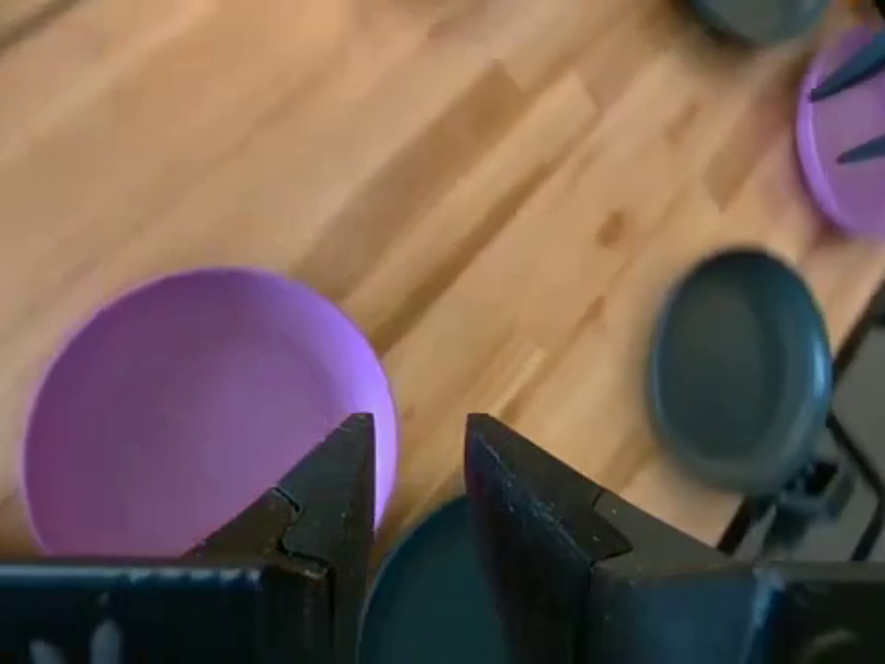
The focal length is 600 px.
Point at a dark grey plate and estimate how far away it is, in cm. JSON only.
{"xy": [740, 360], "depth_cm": 49.3}
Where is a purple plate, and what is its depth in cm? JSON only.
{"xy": [207, 379], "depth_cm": 33.8}
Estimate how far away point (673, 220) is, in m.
0.475
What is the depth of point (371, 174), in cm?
38.0
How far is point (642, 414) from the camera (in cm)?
46.0
